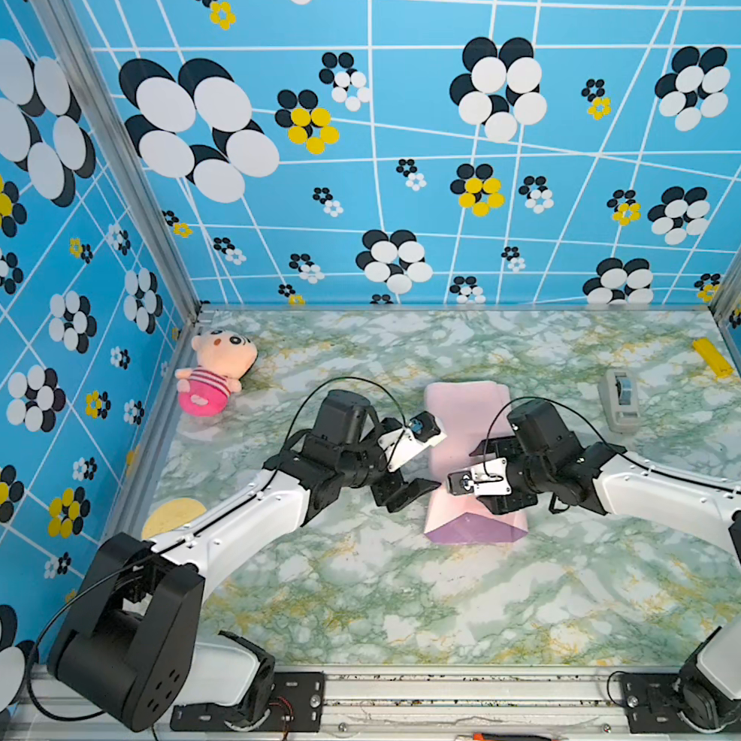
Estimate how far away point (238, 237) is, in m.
1.133
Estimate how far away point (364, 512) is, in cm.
93.2
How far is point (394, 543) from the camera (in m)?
0.899
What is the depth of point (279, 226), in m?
1.108
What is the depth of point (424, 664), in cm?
78.7
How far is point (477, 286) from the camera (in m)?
1.235
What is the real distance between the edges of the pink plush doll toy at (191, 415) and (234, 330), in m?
0.175
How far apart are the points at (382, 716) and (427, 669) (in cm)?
8.3
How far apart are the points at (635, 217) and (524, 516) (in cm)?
63.6
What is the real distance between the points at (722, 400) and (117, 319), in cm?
113.9
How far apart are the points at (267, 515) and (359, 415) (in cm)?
18.2
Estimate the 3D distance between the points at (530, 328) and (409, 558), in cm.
56.1
